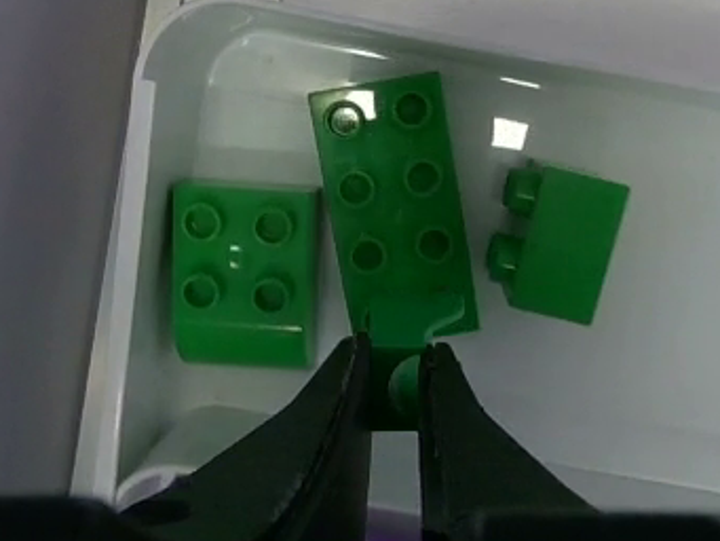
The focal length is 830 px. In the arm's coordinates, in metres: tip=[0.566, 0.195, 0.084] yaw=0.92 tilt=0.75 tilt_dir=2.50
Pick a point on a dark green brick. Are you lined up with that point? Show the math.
Dark green brick: at (389, 220)
Spot straight below the gripper: (407, 308)
Offset right in the picture ≈ -0.004 m
Offset up in the picture ≈ 0.021 m
Picture right, in the arm's axes = (cos(yaw), sin(yaw)) = (cos(0.92), sin(0.92)) = (0.606, 0.796)
Picture up, in the arm's axes = (-sin(yaw), cos(yaw)) = (-0.796, 0.606)
Move = offset right × picture right + offset up × picture up = -0.004 × (0.606, 0.796) + 0.021 × (-0.796, 0.606) = (-0.019, 0.010) m
Target = tip + move = (0.566, 0.195) + (-0.019, 0.010) = (0.547, 0.205) m
Distance to move = √((-0.019)² + 0.010²) = 0.021 m
Lined up (within 0.02 m)? 0.021 ≥ 0.02, so no
